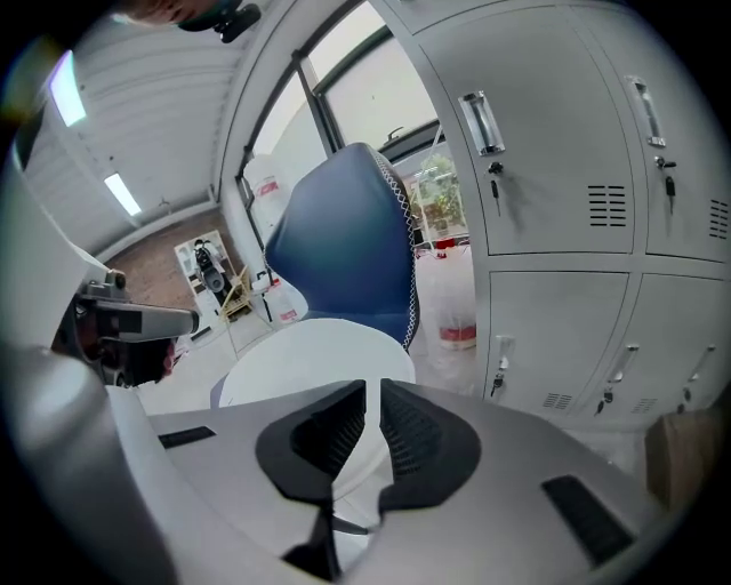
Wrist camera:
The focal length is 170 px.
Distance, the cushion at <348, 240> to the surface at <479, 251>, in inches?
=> That's roughly 9.9 inches.
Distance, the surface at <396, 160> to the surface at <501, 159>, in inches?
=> That's roughly 40.8 inches.
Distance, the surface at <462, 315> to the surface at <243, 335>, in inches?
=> That's roughly 99.2 inches.
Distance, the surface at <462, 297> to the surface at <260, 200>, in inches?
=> That's roughly 50.9 inches.
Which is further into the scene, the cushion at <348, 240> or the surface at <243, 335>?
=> Farther: the surface at <243, 335>
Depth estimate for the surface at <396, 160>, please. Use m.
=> I'd estimate 0.971 meters.
